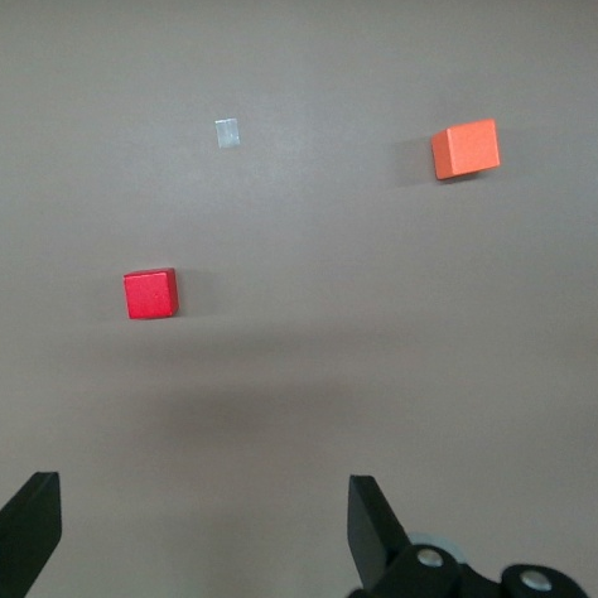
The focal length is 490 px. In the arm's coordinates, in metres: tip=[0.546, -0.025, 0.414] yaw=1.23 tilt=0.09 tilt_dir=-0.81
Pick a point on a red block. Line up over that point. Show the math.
Red block: pixel (150, 289)
Where the gripper would land: (243, 293)
Offset right in the picture ≈ -0.100 m
Offset up in the picture ≈ 0.012 m
Picture right, in the arm's axes = (cos(yaw), sin(yaw)) = (cos(1.23), sin(1.23)) = (0.334, 0.942)
Picture up, in the arm's axes = (-sin(yaw), cos(yaw)) = (-0.942, 0.334)
Move = offset right × picture right + offset up × picture up = -0.100 × (0.334, 0.942) + 0.012 × (-0.942, 0.334) = (-0.045, -0.090) m
Goal = tip + move = (0.546, -0.025) + (-0.045, -0.090) = (0.501, -0.115) m
Distance to move = √((-0.045)² + (-0.090)²) = 0.101 m
Already lined up (within 0.02 m)? 0.101 ≥ 0.02, so no
